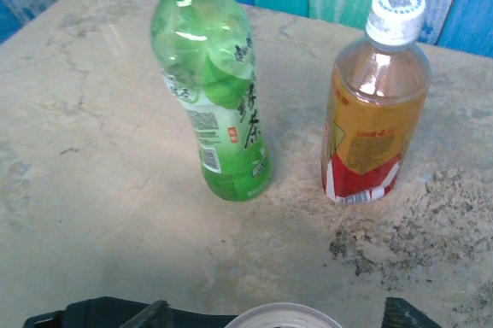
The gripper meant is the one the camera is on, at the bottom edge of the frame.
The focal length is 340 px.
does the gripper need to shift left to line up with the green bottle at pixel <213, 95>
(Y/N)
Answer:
Y
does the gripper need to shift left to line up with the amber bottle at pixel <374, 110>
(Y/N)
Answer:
N
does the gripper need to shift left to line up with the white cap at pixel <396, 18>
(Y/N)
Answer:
N
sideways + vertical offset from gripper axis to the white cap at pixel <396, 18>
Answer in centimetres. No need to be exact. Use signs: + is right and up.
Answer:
6, 8
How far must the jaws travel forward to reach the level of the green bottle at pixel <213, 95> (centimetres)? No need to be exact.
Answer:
15
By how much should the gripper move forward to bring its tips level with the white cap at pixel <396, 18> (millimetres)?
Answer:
138
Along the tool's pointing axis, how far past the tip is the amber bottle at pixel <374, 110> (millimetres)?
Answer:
152
